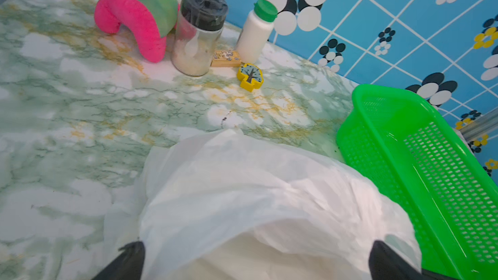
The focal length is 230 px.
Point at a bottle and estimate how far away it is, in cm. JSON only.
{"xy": [259, 22], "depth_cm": 39.3}
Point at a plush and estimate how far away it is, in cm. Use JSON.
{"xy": [137, 4], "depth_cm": 30.8}
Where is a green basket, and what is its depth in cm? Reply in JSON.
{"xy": [397, 141], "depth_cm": 53.5}
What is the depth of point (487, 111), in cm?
73.0
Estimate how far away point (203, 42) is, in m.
0.330
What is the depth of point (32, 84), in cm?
26.4
